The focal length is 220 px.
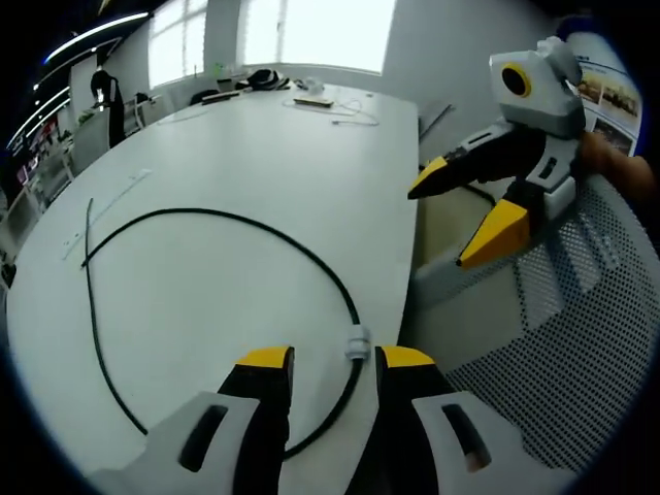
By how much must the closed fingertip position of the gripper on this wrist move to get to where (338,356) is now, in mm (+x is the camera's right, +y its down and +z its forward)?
(1, 37, 61)

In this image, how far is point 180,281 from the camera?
20.0 centimetres

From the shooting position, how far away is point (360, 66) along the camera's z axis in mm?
1582

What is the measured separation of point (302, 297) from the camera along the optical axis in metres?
0.212

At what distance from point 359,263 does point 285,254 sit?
3.36 inches

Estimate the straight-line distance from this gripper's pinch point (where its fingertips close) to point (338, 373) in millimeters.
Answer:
71

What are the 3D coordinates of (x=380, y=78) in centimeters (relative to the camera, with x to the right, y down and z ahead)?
(44.1, -161.8, 158.5)

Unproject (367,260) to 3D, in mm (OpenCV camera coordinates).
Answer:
(40, 14, 254)

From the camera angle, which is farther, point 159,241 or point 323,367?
point 159,241

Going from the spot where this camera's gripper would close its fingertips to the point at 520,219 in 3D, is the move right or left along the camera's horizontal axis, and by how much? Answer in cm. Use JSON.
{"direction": "right", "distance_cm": 9.7}

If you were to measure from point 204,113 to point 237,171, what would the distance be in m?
0.620

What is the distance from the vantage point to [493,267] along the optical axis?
0.157 m

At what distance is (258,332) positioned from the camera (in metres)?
0.181

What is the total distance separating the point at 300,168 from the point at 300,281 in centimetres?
23.7

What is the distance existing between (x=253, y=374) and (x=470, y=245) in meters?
0.127

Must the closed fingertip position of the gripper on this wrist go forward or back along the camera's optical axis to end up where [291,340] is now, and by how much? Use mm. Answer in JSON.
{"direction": "forward", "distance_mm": 66}

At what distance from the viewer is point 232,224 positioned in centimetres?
26.5

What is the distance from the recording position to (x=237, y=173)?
1.142 feet

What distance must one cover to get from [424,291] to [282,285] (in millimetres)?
156

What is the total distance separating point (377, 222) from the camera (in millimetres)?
301

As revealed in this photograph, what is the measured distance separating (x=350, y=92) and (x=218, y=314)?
145.9cm

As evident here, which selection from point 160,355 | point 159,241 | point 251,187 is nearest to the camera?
point 160,355

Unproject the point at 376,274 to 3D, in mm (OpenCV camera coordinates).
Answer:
(49, 29, 242)

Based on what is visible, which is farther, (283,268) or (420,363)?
(283,268)

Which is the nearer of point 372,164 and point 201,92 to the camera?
point 372,164

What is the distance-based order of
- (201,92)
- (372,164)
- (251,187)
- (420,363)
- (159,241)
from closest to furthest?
(420,363), (159,241), (251,187), (372,164), (201,92)

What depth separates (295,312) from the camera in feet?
0.655
